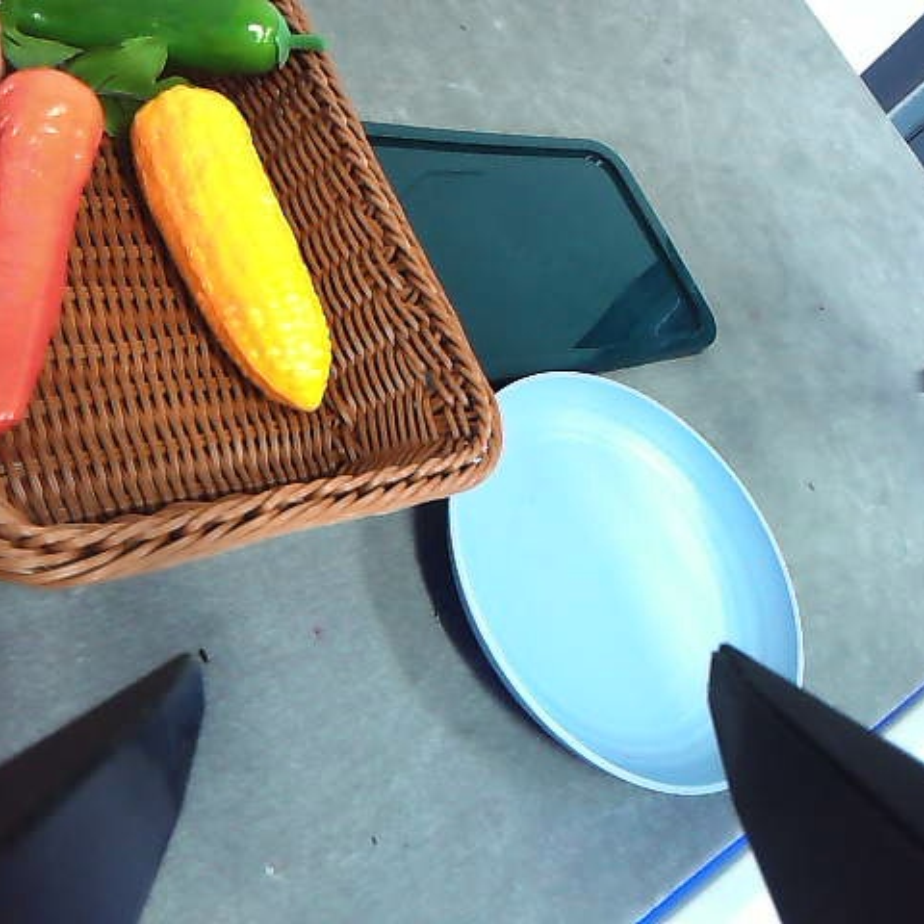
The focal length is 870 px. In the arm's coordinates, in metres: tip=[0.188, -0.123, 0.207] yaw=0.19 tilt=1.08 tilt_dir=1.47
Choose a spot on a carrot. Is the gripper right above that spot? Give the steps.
Carrot: at (45, 120)
Where the gripper would land: (159, 912)
Offset right in the picture ≈ -0.101 m
Offset up in the picture ≈ 0.231 m
Picture right, in the arm's axes = (cos(yaw), sin(yaw)) = (cos(0.19), sin(0.19)) = (0.982, 0.189)
Picture up, in the arm's axes = (-sin(yaw), cos(yaw)) = (-0.189, 0.982)
Move = offset right · picture right + offset up · picture up = -0.101 · (0.982, 0.189) + 0.231 · (-0.189, 0.982) = (-0.143, 0.208) m
Target = tip + move = (0.188, -0.123) + (-0.143, 0.208) = (0.045, 0.085) m
Distance to move = √((-0.143)² + 0.208²) = 0.252 m
Lined up (within 0.02 m)? 0.252 ≥ 0.02, so no
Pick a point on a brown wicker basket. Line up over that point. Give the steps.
Brown wicker basket: at (151, 461)
Where the gripper would land: (159, 912)
Offset right in the picture ≈ -0.036 m
Offset up in the picture ≈ 0.140 m
Picture right, in the arm's axes = (cos(yaw), sin(yaw)) = (cos(0.19), sin(0.19)) = (0.982, 0.189)
Picture up, in the arm's axes = (-sin(yaw), cos(yaw)) = (-0.189, 0.982)
Move = offset right · picture right + offset up · picture up = -0.036 · (0.982, 0.189) + 0.140 · (-0.189, 0.982) = (-0.062, 0.131) m
Target = tip + move = (0.188, -0.123) + (-0.062, 0.131) = (0.126, 0.008) m
Distance to move = √((-0.062)² + 0.131²) = 0.145 m
Lined up to begin with (within 0.02 m)? 0.145 ≥ 0.02, so no
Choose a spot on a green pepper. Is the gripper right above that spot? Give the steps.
Green pepper: at (224, 37)
Where the gripper would land: (159, 912)
Offset right in the picture ≈ -0.054 m (measured in the arm's xy plane; from this camera angle, the point appears right of the landing spot)
Offset up in the picture ≈ 0.312 m
Picture right, in the arm's axes = (cos(yaw), sin(yaw)) = (cos(0.19), sin(0.19)) = (0.982, 0.189)
Picture up, in the arm's axes = (-sin(yaw), cos(yaw)) = (-0.189, 0.982)
Move = offset right · picture right + offset up · picture up = -0.054 · (0.982, 0.189) + 0.312 · (-0.189, 0.982) = (-0.112, 0.296) m
Target = tip + move = (0.188, -0.123) + (-0.112, 0.296) = (0.076, 0.173) m
Distance to move = √((-0.112)² + 0.296²) = 0.316 m
Lined up (within 0.02 m)? 0.316 ≥ 0.02, so no
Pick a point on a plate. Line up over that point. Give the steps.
Plate: at (613, 549)
Where the gripper would land: (159, 912)
Offset right in the picture ≈ 0.184 m
Offset up in the picture ≈ 0.173 m
Picture right, in the arm's axes = (cos(yaw), sin(yaw)) = (cos(0.19), sin(0.19)) = (0.982, 0.189)
Picture up, in the arm's axes = (-sin(yaw), cos(yaw)) = (-0.189, 0.982)
Move = offset right · picture right + offset up · picture up = 0.184 · (0.982, 0.189) + 0.173 · (-0.189, 0.982) = (0.148, 0.205) m
Target = tip + move = (0.188, -0.123) + (0.148, 0.205) = (0.336, 0.082) m
Distance to move = √(0.148² + 0.205²) = 0.253 m
Lined up to begin with (within 0.02 m)? 0.253 ≥ 0.02, so no
